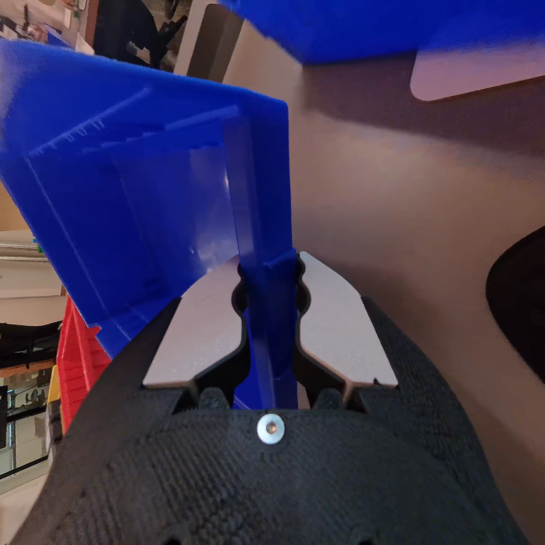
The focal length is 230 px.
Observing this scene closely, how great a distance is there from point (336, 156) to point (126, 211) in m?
0.250

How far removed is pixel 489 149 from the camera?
0.529 feet

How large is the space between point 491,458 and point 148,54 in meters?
2.542

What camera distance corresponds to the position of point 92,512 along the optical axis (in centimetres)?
3.9

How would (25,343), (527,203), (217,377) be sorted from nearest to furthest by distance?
1. (217,377)
2. (527,203)
3. (25,343)

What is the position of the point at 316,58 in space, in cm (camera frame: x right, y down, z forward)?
(4.5, -21.9, 23.4)

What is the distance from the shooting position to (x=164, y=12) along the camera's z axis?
6.843 feet

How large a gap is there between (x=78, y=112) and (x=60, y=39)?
1.761 m

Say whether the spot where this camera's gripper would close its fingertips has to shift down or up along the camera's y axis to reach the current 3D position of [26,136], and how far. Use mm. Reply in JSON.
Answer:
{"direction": "up", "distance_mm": 85}

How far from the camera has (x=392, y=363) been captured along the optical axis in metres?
0.068

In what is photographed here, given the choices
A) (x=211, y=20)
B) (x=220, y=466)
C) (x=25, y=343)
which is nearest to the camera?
(x=220, y=466)

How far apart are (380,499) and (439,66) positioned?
0.886 ft

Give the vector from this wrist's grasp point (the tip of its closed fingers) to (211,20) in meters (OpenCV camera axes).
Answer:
(-0.102, -0.416, 0.241)

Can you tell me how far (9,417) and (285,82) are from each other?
4.127 m

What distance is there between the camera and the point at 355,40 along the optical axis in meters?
0.189

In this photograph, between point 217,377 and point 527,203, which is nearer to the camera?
point 217,377

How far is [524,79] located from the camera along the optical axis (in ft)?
0.492

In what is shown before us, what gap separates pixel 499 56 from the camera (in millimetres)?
158

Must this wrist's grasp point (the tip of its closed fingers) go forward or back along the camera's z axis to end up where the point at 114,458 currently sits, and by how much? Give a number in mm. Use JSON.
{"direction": "back", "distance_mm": 99}

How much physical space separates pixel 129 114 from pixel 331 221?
0.616 ft

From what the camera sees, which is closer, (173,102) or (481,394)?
(173,102)

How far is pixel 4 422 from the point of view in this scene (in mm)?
2255

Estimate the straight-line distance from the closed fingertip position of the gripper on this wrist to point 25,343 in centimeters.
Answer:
373.4

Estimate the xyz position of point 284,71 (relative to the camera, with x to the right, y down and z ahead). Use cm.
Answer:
(1.5, -24.7, 28.2)

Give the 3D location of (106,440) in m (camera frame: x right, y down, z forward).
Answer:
(-0.037, 0.038, 0.051)

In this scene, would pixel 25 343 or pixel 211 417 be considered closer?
pixel 211 417

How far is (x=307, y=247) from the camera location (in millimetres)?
259
